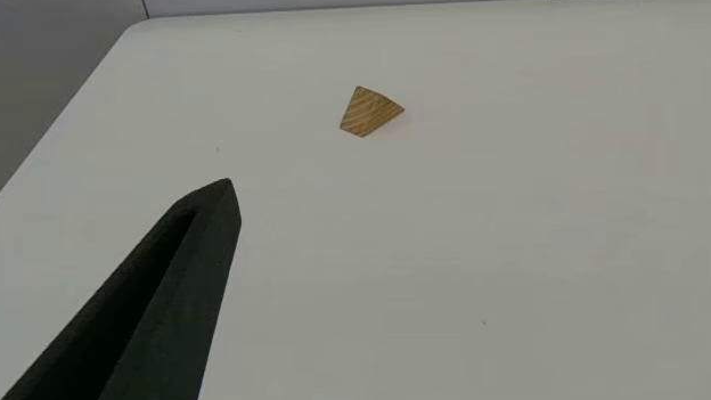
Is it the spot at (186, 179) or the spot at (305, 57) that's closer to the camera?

spot at (186, 179)

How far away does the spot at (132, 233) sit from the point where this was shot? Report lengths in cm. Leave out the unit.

48.0

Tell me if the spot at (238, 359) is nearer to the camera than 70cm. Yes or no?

yes

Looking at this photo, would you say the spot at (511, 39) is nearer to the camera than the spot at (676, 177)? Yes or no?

no

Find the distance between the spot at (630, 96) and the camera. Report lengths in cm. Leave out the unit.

54.2

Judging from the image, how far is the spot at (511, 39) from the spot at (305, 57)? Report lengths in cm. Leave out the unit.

17.8

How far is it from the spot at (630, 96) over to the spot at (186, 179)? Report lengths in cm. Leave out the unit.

32.9

